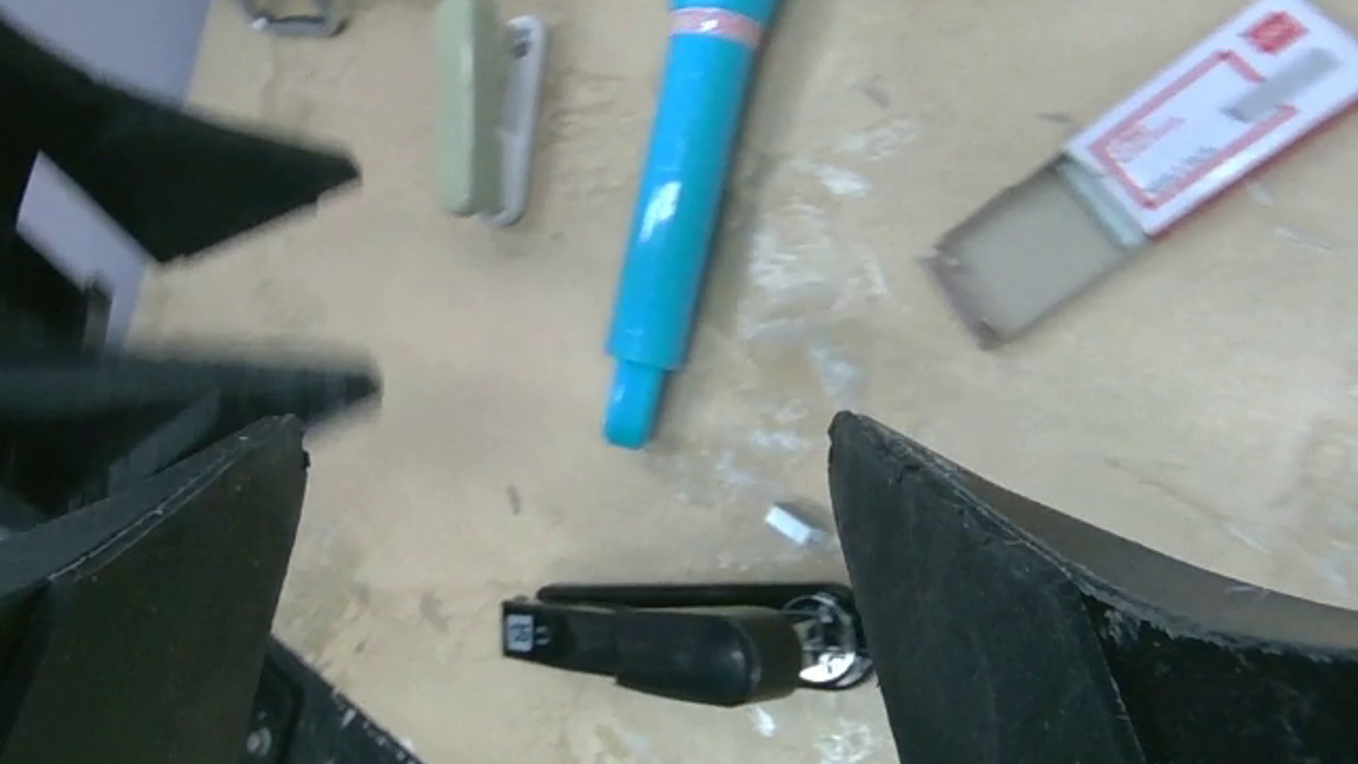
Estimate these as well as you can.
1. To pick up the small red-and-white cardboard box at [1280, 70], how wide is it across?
1.5 inches.
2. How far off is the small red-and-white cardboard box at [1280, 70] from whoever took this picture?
9.9 inches.
